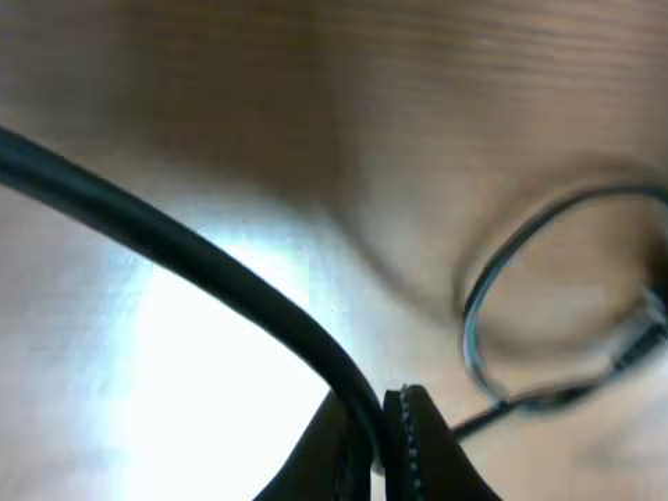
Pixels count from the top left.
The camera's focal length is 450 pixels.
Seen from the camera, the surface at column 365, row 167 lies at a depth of 0.131 m.
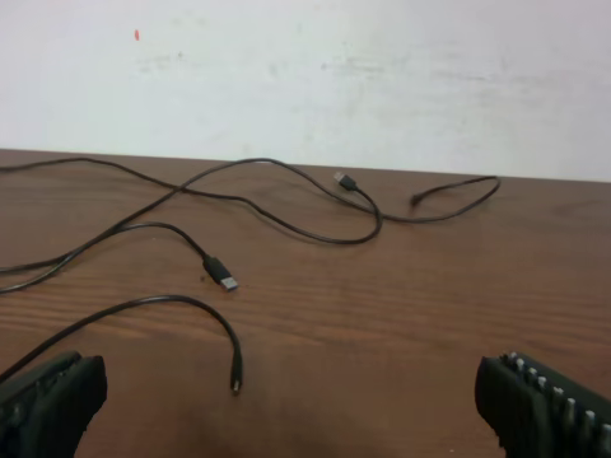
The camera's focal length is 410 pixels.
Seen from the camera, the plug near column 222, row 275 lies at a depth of 0.374 m.
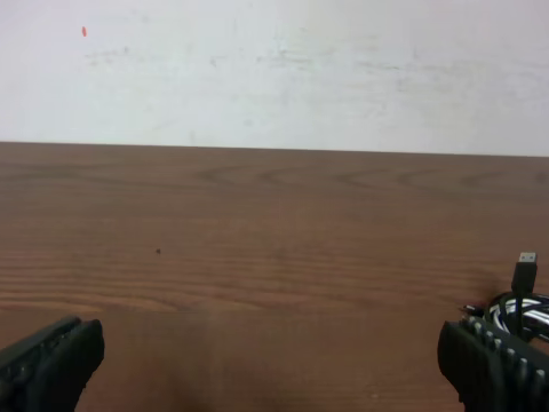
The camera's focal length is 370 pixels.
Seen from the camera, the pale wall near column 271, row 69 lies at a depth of 0.564 m.
